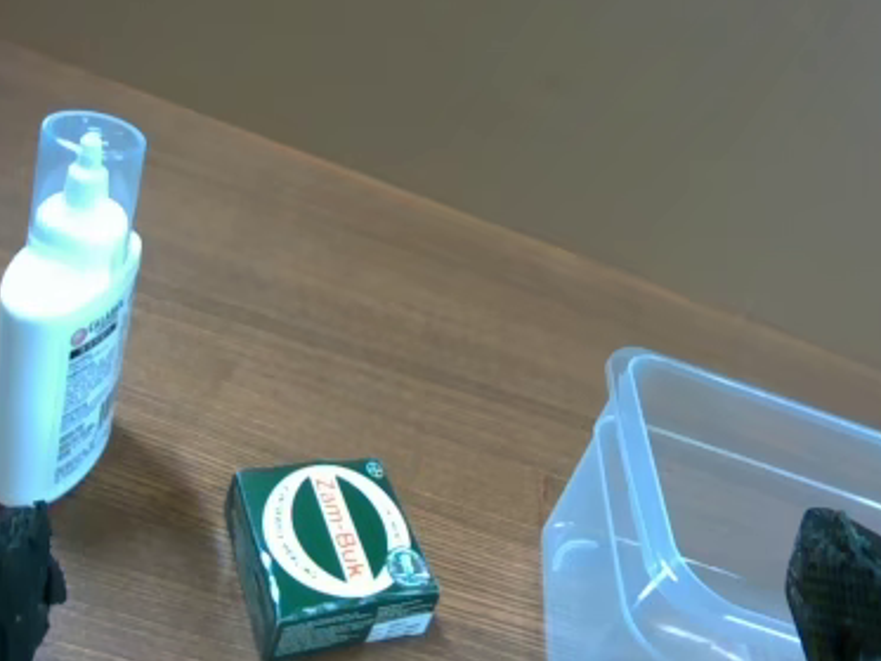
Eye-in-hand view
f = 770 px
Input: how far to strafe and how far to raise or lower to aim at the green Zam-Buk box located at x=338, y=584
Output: Jog 2.9 centimeters left and 13.5 centimeters down.
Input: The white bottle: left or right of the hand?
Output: My answer: left.
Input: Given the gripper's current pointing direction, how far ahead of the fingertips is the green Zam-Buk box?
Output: The green Zam-Buk box is 11.6 centimeters ahead.
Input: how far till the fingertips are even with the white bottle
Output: Roughly 13.5 centimeters ahead of the tips.
